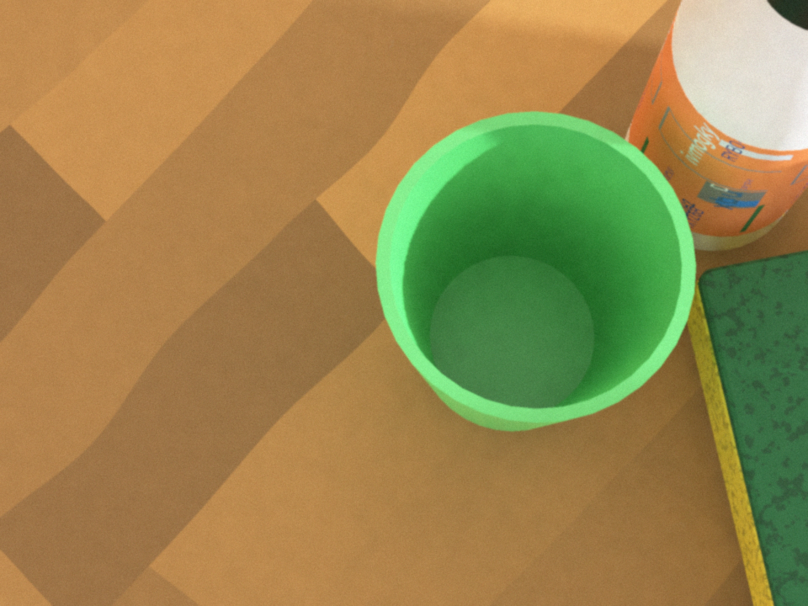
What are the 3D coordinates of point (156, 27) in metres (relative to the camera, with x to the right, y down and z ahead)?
(-0.066, -0.074, 0.497)

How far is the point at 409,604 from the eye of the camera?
46.5 centimetres

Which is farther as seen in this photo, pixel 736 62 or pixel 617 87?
pixel 617 87

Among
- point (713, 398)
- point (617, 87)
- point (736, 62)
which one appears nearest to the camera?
point (736, 62)

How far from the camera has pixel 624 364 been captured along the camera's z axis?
1.387ft

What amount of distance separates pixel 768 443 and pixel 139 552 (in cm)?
15.9

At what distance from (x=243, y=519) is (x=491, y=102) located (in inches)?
5.05

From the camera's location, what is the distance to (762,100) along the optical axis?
378 mm

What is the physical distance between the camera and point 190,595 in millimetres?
465

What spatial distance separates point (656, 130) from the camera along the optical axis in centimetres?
43.6

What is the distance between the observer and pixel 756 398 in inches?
17.58

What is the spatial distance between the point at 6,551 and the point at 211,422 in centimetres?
6.1

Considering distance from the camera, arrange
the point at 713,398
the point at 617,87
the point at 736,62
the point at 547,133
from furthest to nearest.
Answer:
the point at 617,87 > the point at 713,398 > the point at 547,133 > the point at 736,62

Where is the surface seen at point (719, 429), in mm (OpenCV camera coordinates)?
(79, 32, 465)

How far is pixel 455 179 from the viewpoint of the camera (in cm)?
42.1

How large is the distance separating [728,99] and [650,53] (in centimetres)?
11.6

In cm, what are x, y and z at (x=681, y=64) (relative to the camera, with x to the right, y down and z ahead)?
(5.9, -5.1, 39.6)

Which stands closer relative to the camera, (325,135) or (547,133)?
(547,133)

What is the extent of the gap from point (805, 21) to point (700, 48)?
0.036m

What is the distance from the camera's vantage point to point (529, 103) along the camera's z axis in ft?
1.620

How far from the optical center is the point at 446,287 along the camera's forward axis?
0.479 metres

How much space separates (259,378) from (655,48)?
138 mm
